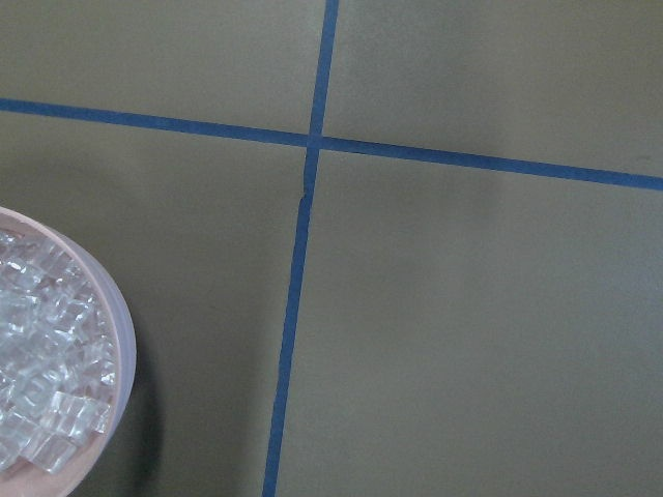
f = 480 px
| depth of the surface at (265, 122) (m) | 0.379 |
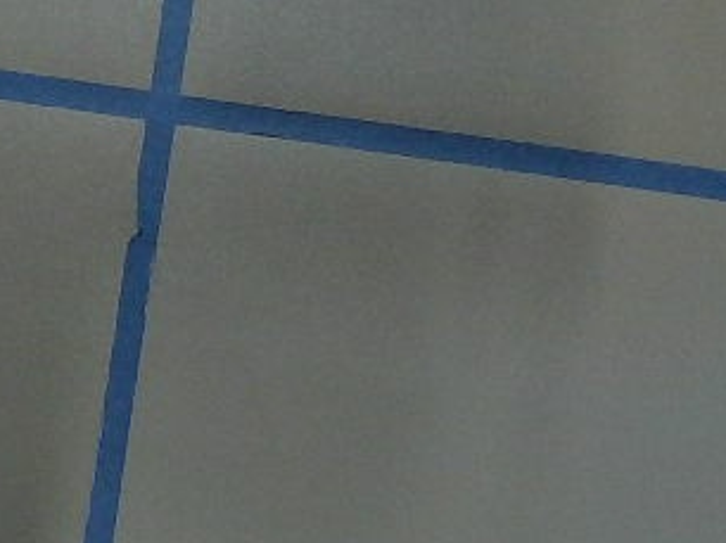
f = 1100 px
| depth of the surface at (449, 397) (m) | 0.379 |
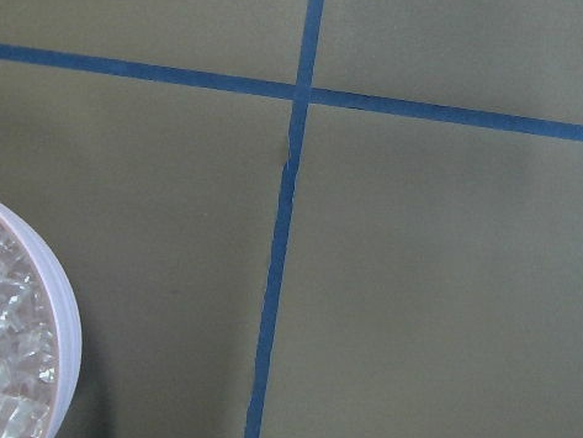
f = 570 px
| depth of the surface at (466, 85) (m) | 0.367 |
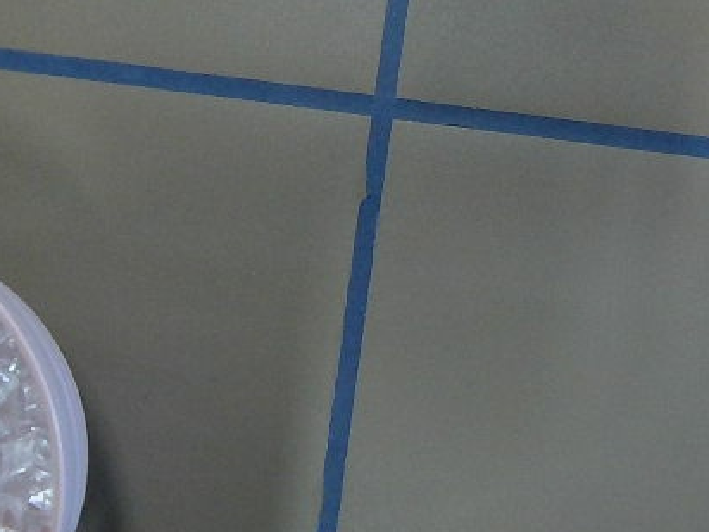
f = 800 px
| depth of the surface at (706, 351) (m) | 0.367 |
